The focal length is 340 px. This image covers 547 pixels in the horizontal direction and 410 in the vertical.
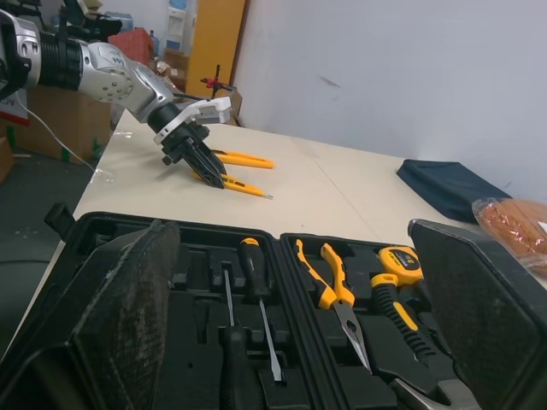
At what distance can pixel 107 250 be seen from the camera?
6.9cm

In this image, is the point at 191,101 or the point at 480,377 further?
the point at 191,101

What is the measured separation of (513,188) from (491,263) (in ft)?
2.645

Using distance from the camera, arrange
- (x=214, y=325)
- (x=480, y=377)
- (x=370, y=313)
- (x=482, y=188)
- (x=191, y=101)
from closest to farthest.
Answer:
(x=480, y=377)
(x=214, y=325)
(x=370, y=313)
(x=191, y=101)
(x=482, y=188)

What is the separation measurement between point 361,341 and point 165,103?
38.0cm

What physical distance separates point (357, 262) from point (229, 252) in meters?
0.144

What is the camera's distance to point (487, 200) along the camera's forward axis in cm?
60.0

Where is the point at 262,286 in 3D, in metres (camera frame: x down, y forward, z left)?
(0.073, 0.302, 0.008)

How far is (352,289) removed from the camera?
0.336 meters

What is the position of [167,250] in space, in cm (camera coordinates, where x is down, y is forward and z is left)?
(1.2, 8.9, 2.8)

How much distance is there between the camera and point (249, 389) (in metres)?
0.215

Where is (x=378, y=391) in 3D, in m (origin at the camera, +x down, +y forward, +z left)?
(0.134, 0.239, -0.076)

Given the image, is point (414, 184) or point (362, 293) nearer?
point (362, 293)

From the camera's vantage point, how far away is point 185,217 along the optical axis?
40.6cm

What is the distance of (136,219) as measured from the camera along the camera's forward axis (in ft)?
1.118

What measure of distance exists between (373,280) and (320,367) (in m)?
0.143

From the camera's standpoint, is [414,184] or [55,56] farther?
[414,184]

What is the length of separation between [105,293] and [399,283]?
37.0cm

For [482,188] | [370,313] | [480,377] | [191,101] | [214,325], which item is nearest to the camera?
[480,377]

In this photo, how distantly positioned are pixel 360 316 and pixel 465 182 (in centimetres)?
57.6

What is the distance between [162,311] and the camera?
0.269 feet

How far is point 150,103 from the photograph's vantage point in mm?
456

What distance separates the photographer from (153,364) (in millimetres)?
72
